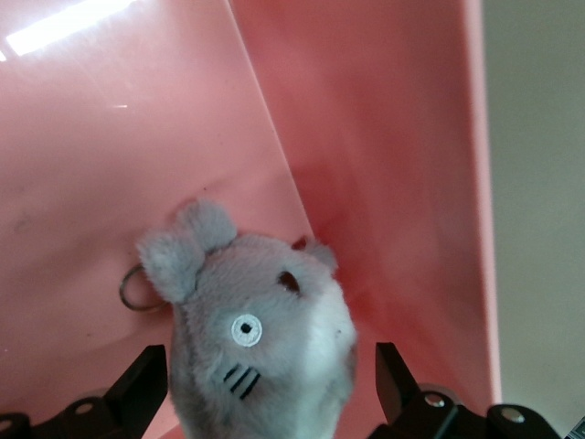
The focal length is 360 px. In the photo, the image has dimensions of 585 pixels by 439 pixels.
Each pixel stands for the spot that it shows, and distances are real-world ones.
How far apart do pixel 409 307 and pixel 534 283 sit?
0.268 m

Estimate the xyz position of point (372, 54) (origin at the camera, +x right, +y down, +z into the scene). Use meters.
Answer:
(0.020, -0.043, 0.090)

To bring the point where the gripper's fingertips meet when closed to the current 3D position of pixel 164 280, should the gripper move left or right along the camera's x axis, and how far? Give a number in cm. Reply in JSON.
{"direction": "left", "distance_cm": 3.3}

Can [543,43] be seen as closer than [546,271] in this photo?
Yes

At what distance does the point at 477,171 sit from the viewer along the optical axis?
0.085 meters

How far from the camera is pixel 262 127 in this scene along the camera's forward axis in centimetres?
15.6

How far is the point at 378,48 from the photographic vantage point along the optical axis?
0.087 m

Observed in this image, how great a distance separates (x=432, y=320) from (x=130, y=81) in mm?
142

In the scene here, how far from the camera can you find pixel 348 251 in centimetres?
16.1

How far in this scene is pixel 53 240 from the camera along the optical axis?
133 mm

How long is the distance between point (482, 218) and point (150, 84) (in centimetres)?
12.1

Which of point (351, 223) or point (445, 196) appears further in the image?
point (351, 223)

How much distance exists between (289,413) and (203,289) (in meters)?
0.047

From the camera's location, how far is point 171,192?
14.8 centimetres

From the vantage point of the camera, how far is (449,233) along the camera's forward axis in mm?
101

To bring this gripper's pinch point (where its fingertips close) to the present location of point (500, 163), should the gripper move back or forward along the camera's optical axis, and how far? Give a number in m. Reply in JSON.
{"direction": "forward", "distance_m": 0.087}

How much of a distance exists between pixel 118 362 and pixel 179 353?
6.7cm

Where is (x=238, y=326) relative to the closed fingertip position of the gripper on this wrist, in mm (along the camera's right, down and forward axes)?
(-7, -27, -53)

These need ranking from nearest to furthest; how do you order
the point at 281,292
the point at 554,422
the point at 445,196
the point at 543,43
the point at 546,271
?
1. the point at 445,196
2. the point at 281,292
3. the point at 543,43
4. the point at 546,271
5. the point at 554,422

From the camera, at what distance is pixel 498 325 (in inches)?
12.95

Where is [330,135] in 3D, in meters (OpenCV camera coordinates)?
(0.013, -0.030, 0.125)

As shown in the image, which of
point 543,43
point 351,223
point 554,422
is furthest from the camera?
point 554,422

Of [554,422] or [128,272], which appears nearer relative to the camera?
[128,272]

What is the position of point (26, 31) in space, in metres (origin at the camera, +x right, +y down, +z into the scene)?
(-0.085, -0.060, 0.111)

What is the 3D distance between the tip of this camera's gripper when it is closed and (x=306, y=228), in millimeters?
61

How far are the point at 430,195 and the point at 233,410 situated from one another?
86mm

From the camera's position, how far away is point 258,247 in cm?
13.7
